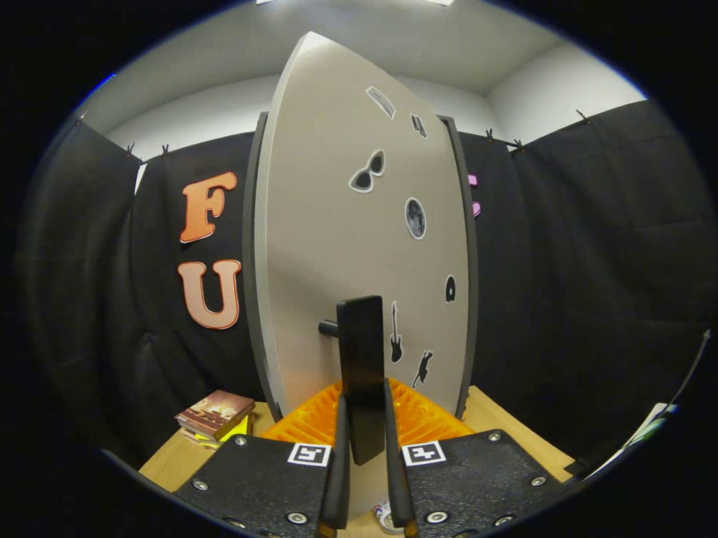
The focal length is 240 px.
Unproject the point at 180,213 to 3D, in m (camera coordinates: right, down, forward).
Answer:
(-0.738, -0.272, 0.791)

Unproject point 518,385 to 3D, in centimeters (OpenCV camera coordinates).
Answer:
(75.2, 62.4, 84.8)

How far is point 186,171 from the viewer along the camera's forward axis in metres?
0.810

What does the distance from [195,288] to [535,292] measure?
1389mm

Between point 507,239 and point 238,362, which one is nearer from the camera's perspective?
point 238,362

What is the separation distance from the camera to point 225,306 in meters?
0.772

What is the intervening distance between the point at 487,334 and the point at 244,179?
118.3cm

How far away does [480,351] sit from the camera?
0.846 m

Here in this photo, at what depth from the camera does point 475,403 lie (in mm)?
692

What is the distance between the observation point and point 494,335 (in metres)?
0.850

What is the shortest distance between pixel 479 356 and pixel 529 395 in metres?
0.460

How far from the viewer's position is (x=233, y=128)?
90.1cm

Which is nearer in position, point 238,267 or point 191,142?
point 238,267

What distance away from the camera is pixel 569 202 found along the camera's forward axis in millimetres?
711

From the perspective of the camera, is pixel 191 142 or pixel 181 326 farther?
pixel 191 142

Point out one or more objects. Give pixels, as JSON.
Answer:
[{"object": "black door handle", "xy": [360, 351]}]

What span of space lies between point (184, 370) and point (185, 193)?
852mm

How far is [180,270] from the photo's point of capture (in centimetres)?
77.6
